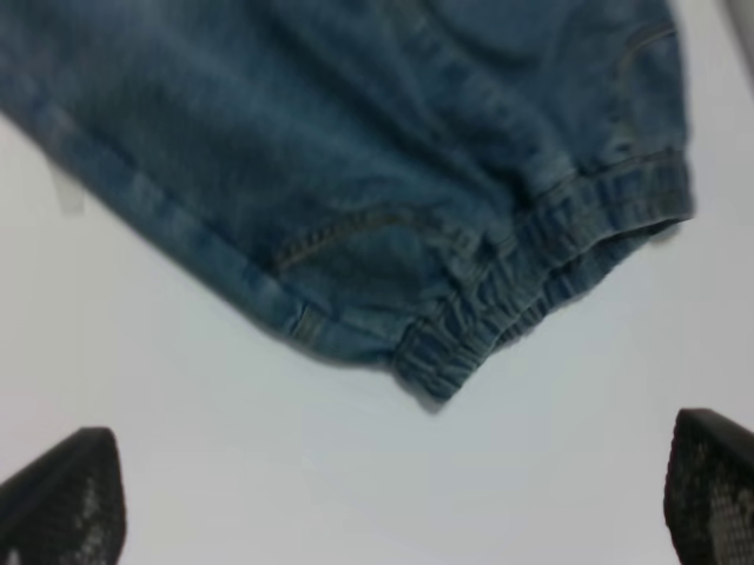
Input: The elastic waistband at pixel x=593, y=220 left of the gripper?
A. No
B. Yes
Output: A
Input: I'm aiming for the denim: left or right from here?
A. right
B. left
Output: A
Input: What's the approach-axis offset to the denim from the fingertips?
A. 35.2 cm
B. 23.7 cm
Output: B
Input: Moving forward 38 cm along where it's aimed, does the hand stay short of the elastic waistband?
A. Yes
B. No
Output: B
